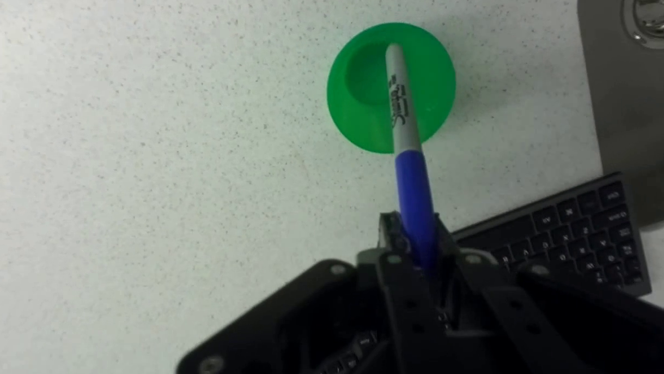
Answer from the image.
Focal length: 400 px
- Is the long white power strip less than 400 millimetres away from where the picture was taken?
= not found
- Locate the marker with one point.
= x=403, y=114
